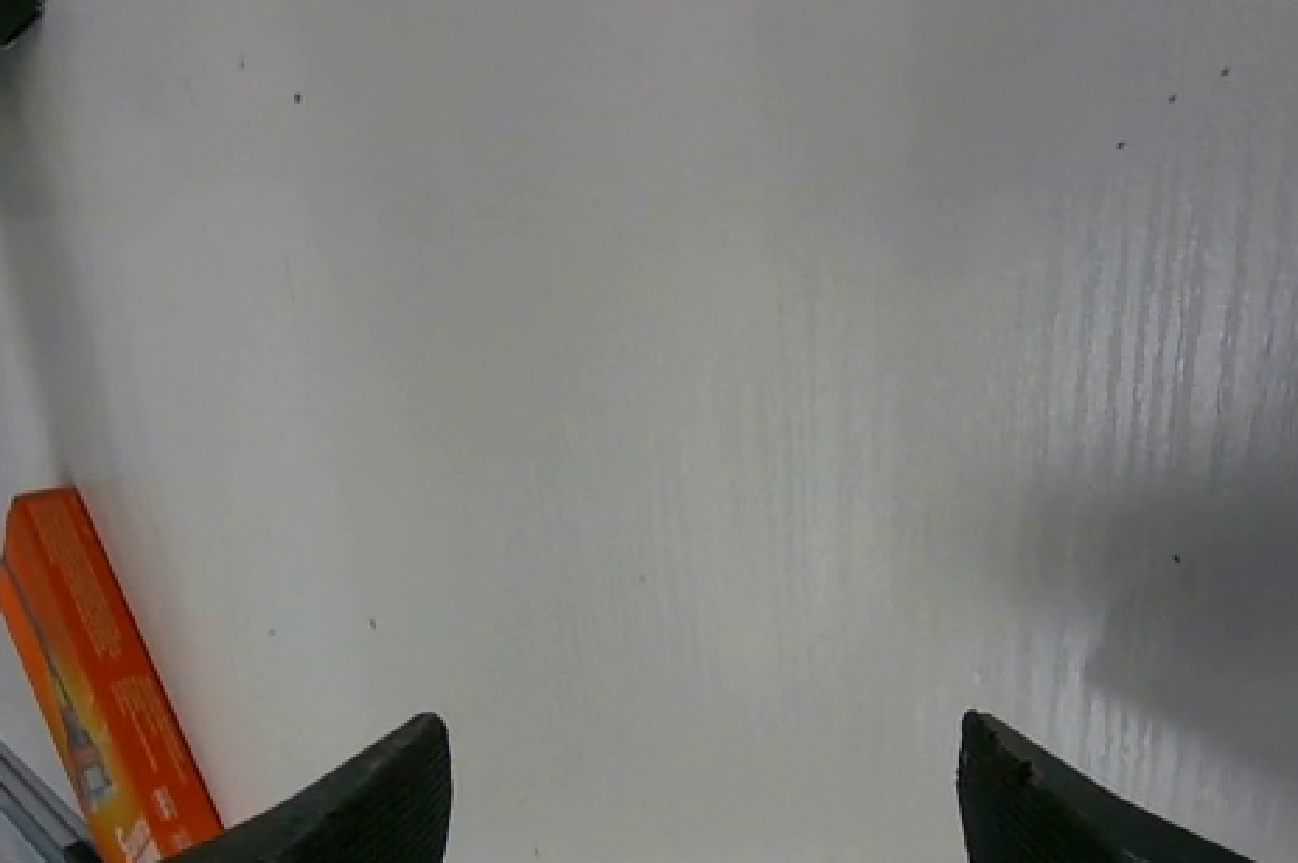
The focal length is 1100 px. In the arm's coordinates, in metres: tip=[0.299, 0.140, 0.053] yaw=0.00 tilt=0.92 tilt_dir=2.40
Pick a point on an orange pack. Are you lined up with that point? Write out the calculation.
Orange pack: pixel (74, 629)
Going straight down, the gripper lands at: (899, 654)
Error right in the picture ≈ -0.391 m
Error up in the picture ≈ -0.084 m, after correcting for the viewing angle (in raw pixels, the point is above the landing spot)
Picture right, in the arm's axes = (cos(yaw), sin(yaw)) = (cos(0.00), sin(0.00)) = (1.000, 0.000)
Picture up, in the arm's axes = (-sin(yaw), cos(yaw)) = (0.000, 1.000)
Move = error right × picture right + error up × picture up = -0.391 × (1.000, 0.000) + (-0.084) × (0.000, 1.000) = (-0.391, -0.084) m
Target = tip + move = (0.299, 0.140) + (-0.391, -0.084) = (-0.092, 0.056) m
Distance to move = √((-0.391)² + (-0.084)²) = 0.400 m
Lined up (within 0.02 m)? 0.400 ≥ 0.02, so no
